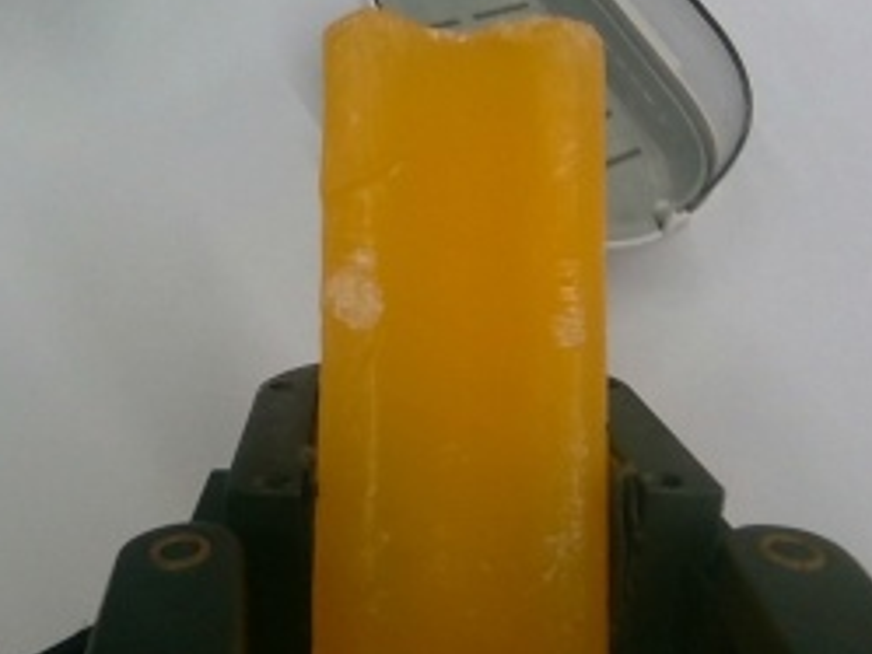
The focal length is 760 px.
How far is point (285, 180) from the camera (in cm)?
26.8
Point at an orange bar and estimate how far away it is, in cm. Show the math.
Pixel: (460, 568)
Endpoints: (319, 407), (603, 410)
Size in pixels = sqrt((603 - 319)^2 + (410 - 407)^2) = 284 px
Physical size ≈ 2.9 cm
Depth = focal length * physical size / size in pixels = 760 * 2.9 / 284 = 7.8 cm
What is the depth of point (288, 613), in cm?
7.8
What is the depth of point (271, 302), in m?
0.26
